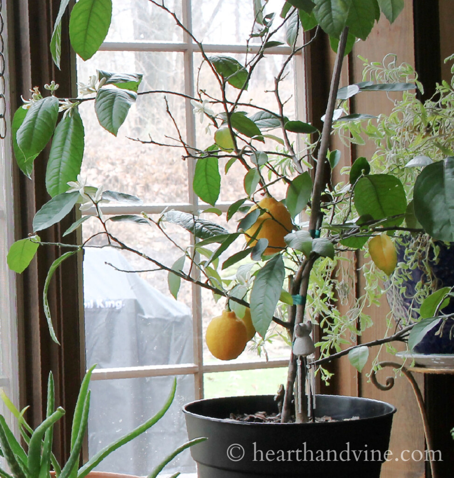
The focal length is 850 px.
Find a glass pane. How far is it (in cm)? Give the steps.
Location: (141, 126)
Opposite edges: (135, 53), (145, 202)
Size in pixels = √((145 - 135)² + (202 - 53)²) = 149 px
True size ≈ 30.8 cm
Depth = focal length × true size / size in pixels = 850 × 30.8 / 149 = 175.7 cm
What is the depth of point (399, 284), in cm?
140.7
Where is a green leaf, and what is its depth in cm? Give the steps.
Location: (46, 289)
Opposite edges: (52, 339), (61, 255)
Size in pixels = √((61 - 52)² + (339 - 255)²) = 84 px
True size ≈ 11.5 cm
Depth = focal length × true size / size in pixels = 850 × 11.5 / 84 = 116.4 cm
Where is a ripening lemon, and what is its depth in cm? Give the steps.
Location: (270, 225)
Opposite edges: (267, 255), (273, 198)
Size in pixels = √((273 - 267)² + (255 - 198)²) = 57 px
True size ≈ 8.0 cm
Depth = focal length × true size / size in pixels = 850 × 8.0 / 57 = 119.3 cm
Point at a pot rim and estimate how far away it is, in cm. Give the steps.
Location: (289, 424)
Opposite edges: (184, 411), (396, 411)
Size in pixels = 396 - 184 = 212 px
True size ≈ 29.5 cm
Depth = focal length × true size / size in pixels = 850 × 29.5 / 212 = 118.3 cm
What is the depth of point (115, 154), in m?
1.743
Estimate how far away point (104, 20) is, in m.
1.049
